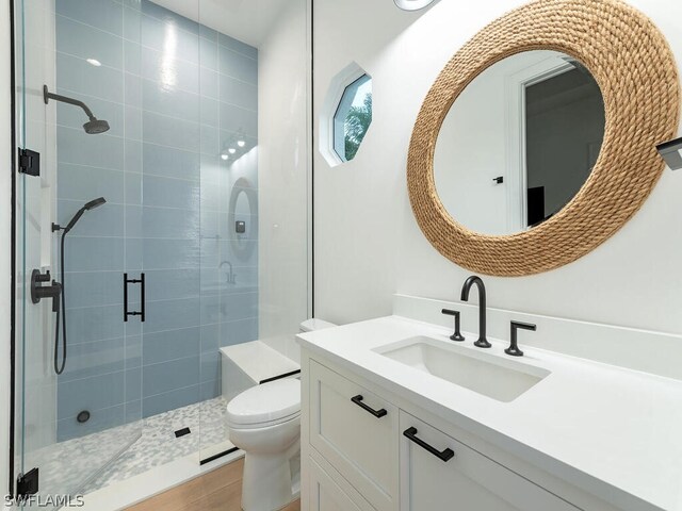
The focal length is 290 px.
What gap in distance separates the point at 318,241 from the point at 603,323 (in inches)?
62.2

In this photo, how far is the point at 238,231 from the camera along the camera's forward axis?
89.2 inches

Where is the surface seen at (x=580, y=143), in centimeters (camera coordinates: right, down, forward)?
(75, -35, 93)

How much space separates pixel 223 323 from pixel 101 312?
0.74 metres

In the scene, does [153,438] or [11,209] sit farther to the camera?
[153,438]

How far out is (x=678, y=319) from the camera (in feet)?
2.50

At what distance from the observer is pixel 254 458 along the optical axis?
144 cm

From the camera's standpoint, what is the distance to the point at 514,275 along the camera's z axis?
1.05 metres

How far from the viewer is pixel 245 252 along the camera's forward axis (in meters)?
2.30

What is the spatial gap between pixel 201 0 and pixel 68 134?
1452 millimetres

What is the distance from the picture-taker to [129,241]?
197 centimetres

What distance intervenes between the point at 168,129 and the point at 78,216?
1.03m

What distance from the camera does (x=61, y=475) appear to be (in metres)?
1.46

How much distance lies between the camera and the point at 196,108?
240 cm

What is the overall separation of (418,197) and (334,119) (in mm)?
1106

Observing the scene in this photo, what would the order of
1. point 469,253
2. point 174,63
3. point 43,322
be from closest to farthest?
point 469,253, point 43,322, point 174,63

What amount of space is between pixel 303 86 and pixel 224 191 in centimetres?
100

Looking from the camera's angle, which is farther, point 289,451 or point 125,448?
point 125,448

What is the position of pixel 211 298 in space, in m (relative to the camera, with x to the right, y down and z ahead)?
(-0.97, 0.32, 2.20)

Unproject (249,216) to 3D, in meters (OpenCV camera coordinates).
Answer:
(-0.71, -0.30, 2.30)

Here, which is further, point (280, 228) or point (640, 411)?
point (280, 228)

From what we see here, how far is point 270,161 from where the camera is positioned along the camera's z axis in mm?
2350

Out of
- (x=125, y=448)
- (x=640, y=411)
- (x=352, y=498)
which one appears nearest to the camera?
(x=640, y=411)
